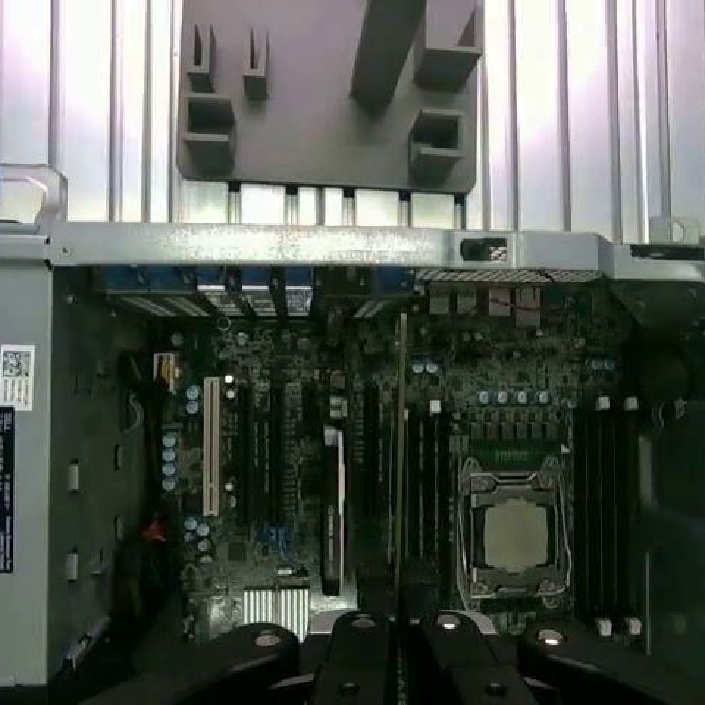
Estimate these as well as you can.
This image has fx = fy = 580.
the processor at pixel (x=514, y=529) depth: 385 mm
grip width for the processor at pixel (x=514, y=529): 44 mm
